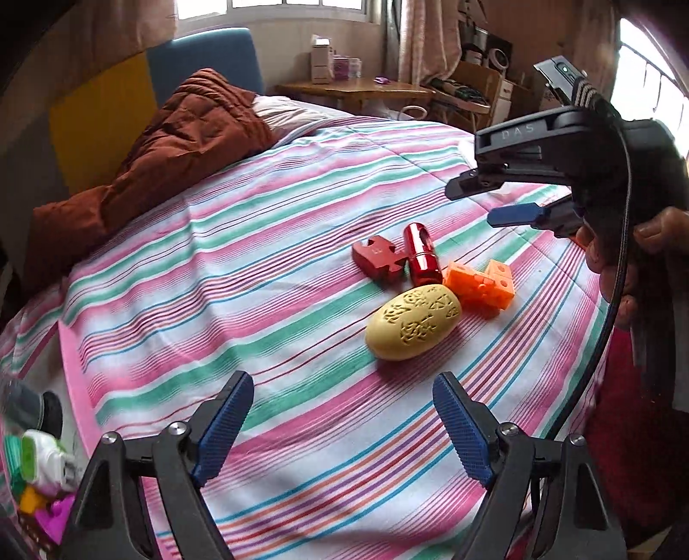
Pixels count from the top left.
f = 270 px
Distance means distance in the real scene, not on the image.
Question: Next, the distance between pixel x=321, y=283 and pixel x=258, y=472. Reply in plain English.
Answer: The distance is about 15.0 cm.

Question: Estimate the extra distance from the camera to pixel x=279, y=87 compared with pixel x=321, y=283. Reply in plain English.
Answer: About 65.9 cm.

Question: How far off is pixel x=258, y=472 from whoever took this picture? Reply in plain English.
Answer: The depth is 12.5 cm.

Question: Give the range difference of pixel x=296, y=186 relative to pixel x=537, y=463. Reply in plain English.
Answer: Roughly 25.9 cm.

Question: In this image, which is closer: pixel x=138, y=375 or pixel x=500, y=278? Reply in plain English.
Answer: Pixel x=138, y=375.

